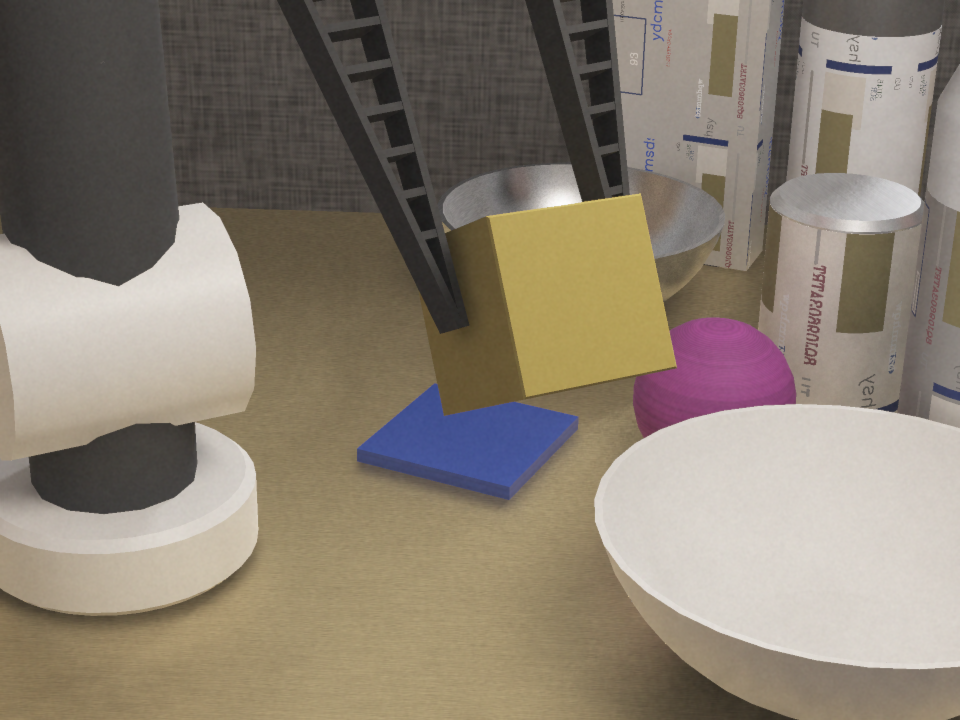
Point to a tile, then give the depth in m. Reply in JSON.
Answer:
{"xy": [469, 444], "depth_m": 0.833}

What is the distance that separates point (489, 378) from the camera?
365 millimetres

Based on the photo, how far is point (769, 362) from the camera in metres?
0.788

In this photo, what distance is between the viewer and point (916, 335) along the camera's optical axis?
753mm

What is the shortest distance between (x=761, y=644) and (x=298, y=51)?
892 mm

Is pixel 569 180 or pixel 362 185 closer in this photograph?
pixel 569 180

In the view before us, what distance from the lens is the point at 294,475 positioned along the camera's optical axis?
818mm

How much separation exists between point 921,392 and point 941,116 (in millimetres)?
117

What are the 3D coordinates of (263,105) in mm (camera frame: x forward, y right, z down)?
(1406, -170, -200)

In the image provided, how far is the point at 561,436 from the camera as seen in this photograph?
845 mm

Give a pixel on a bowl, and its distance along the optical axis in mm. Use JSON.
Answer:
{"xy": [798, 556], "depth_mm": 741}

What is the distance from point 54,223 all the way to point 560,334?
1.176 ft

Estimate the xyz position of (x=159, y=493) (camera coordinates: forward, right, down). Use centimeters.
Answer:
(72.1, -12.9, 5.4)

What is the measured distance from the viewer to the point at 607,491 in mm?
688

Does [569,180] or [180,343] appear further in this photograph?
[569,180]

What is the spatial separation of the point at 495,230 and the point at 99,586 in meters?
0.394

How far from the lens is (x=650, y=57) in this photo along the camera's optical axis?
1019 mm

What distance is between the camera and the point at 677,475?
733 mm

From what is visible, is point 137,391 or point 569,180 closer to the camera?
point 137,391
